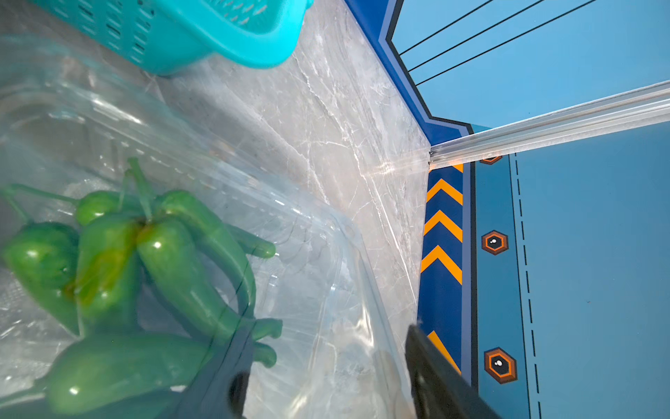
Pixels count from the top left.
Q: How much lateral travel brings the tool tip in line with the teal basket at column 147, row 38? (Unit: centimetres) Round it. Answer in a sentence.
A: I need to move sideways to line up with the teal basket, and the move is 10 centimeters left.
Q: How much lateral travel brings the tool tip in line with the glossy slender green pepper at column 108, row 265? (Unit: centimetres) Round it. Answer in a sentence.
A: I need to move sideways to line up with the glossy slender green pepper at column 108, row 265, and the move is 10 centimeters left.
Q: How much do I need to move up or down, in my own frame, to center the gripper on the glossy slender green pepper at column 108, row 265? (Unit: centimetres) Round it. Answer in a sentence.
A: In the tool frame, the glossy slender green pepper at column 108, row 265's up/down displacement from the approach line is 2 centimeters up.
